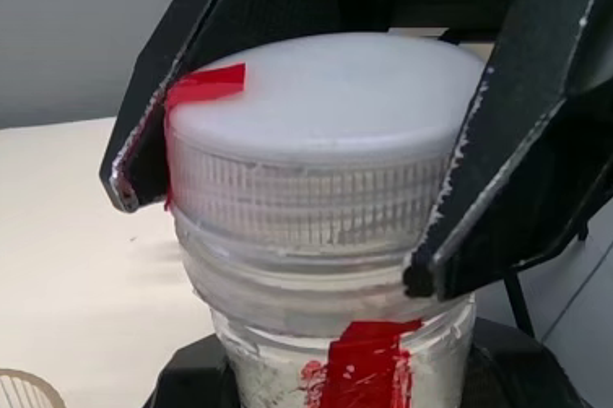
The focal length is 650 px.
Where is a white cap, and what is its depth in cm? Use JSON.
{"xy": [322, 161], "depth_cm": 5.7}
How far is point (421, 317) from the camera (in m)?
0.07
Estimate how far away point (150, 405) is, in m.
0.07
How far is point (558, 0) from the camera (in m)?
0.06
